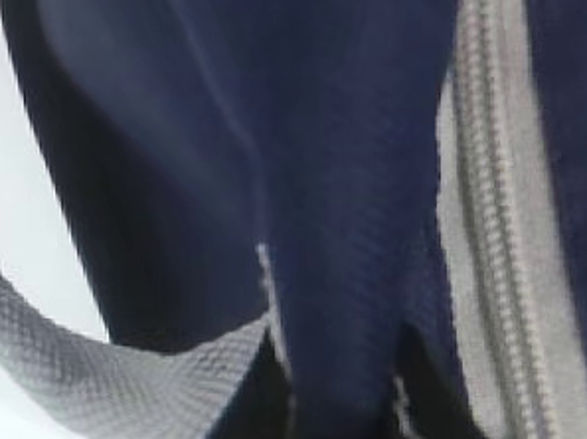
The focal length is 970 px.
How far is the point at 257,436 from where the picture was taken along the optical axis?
0.091 m

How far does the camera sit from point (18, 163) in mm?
388

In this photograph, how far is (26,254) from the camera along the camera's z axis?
15.38 inches

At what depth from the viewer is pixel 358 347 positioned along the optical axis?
109mm

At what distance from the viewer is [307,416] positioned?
0.095m

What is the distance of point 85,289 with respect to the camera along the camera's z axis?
39.1 centimetres

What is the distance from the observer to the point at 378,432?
9.4 cm

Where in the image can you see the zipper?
(504, 194)
